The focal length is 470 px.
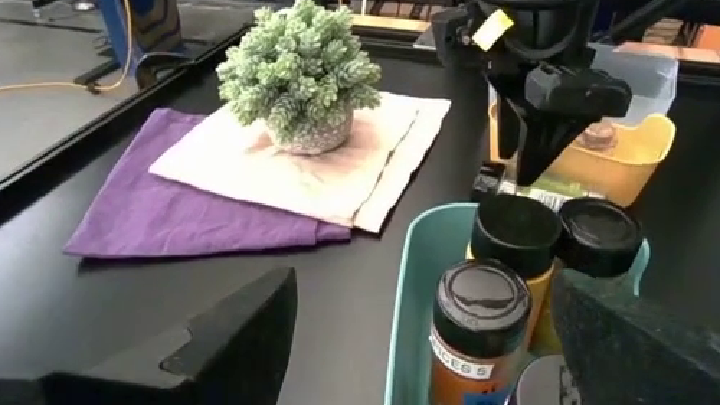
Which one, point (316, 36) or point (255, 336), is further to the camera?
point (316, 36)

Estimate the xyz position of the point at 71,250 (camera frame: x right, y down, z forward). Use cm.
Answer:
(-23.6, 3.9, 38.3)

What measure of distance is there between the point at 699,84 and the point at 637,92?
5.38 inches

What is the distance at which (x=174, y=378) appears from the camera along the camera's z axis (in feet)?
0.193

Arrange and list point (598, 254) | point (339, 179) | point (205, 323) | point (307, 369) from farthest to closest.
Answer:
1. point (339, 179)
2. point (307, 369)
3. point (598, 254)
4. point (205, 323)

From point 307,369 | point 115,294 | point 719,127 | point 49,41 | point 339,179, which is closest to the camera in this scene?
point 307,369

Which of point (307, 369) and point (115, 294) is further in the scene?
point (115, 294)

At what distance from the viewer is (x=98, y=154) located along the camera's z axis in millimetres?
516

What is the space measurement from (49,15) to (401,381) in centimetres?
466.4

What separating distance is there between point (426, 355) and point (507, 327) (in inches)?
4.29

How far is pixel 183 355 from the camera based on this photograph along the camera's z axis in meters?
0.065

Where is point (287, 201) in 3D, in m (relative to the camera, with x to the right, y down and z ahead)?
(-0.066, -0.001, 0.429)

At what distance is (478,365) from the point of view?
212 millimetres

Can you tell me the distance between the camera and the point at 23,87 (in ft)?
9.304

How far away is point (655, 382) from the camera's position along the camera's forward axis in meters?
0.066

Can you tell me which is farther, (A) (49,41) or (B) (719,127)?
(A) (49,41)

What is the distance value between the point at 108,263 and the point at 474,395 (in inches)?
12.28

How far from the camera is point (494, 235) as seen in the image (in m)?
0.233

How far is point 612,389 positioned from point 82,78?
3392 millimetres

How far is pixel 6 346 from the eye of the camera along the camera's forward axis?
0.327 metres

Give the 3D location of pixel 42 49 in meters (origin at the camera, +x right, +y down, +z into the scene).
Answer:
(-2.219, -1.067, 3.290)

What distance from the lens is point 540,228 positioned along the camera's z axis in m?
0.238

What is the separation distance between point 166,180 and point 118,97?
8.502ft
